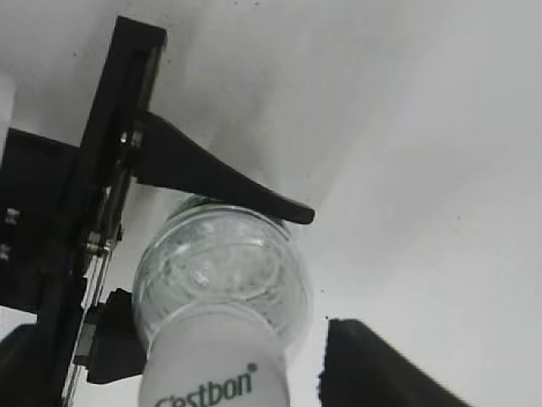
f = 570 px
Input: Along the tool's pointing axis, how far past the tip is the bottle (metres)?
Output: 0.008
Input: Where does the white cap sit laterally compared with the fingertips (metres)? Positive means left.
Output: -0.006
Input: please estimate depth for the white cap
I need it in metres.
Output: 0.122
